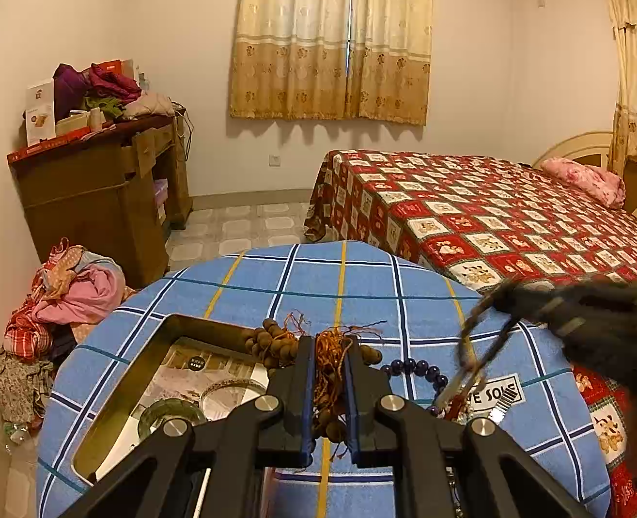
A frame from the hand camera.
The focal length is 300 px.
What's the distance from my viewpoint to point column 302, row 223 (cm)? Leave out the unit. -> 204.6
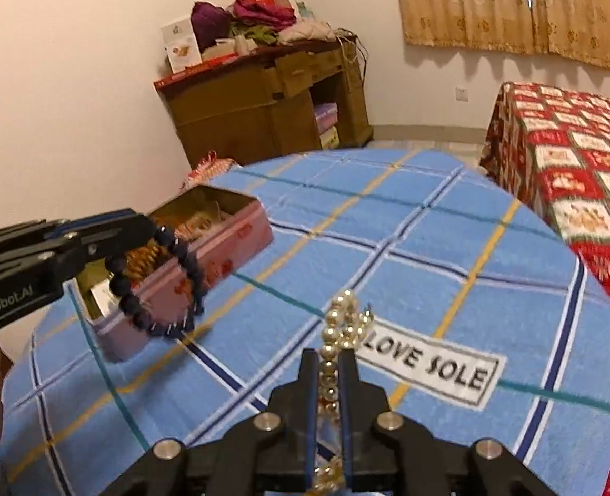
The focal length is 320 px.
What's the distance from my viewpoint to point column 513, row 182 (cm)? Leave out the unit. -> 67.7
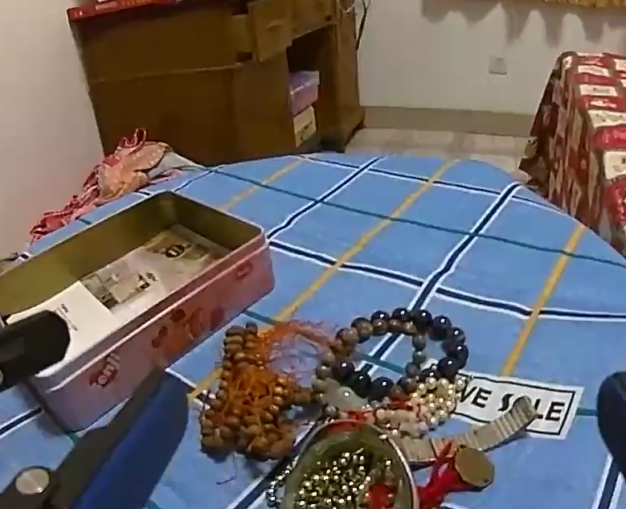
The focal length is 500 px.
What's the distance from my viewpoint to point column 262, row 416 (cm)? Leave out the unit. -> 25.0
